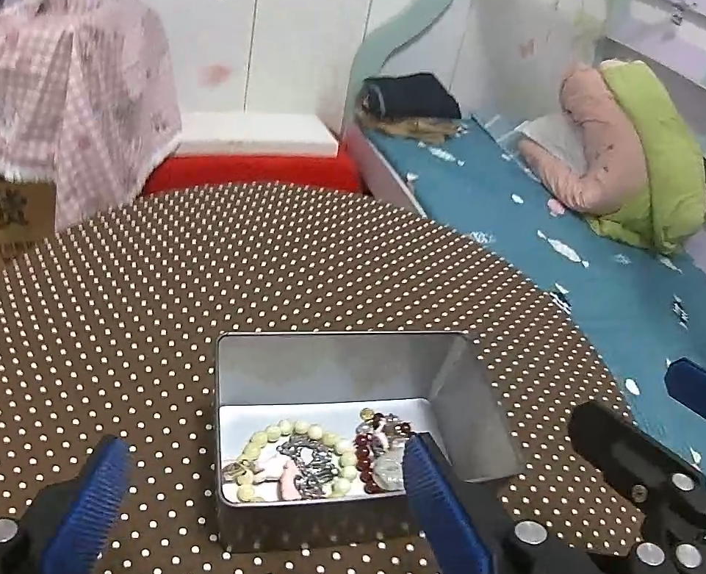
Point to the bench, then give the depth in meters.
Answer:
[120, 287], 0.325 meters

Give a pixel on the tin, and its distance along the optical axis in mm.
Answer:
(476, 419), 244 mm

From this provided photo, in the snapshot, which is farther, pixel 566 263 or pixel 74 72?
pixel 566 263

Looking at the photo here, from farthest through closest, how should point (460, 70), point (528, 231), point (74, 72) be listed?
point (460, 70) → point (528, 231) → point (74, 72)

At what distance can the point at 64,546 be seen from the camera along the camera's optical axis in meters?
0.06

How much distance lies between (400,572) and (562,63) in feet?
7.00

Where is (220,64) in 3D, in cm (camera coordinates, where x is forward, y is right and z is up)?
(143.8, -43.7, 80.7)

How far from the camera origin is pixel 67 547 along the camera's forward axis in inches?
2.52

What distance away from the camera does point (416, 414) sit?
0.29 m

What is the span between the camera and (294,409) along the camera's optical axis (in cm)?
27.7

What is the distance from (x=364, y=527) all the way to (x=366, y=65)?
166.2 centimetres

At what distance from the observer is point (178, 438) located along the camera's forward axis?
24.3cm

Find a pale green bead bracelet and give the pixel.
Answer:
(327, 434)

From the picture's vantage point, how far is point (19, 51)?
600mm

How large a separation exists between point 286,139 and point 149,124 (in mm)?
444

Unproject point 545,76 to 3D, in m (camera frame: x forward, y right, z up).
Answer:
(1.756, 0.895, 0.940)

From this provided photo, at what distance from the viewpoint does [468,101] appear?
178.2 centimetres

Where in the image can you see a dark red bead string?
[366,456]

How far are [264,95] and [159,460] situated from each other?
158.4cm

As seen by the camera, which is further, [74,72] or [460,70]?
[460,70]

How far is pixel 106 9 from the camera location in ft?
2.81
